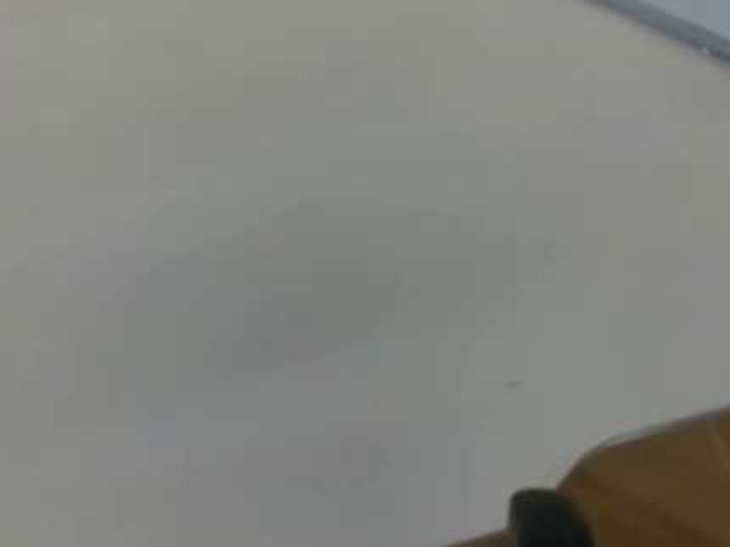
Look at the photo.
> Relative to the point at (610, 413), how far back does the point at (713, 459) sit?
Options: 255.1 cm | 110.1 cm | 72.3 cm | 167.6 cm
72.3 cm
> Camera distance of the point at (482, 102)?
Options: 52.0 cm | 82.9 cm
52.0 cm
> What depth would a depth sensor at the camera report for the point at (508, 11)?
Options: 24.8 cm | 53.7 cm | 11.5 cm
53.7 cm
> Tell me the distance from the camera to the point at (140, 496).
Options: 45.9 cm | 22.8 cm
45.9 cm
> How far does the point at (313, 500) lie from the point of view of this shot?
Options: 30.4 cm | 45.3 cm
45.3 cm
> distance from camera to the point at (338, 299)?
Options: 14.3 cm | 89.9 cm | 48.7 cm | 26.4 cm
48.7 cm
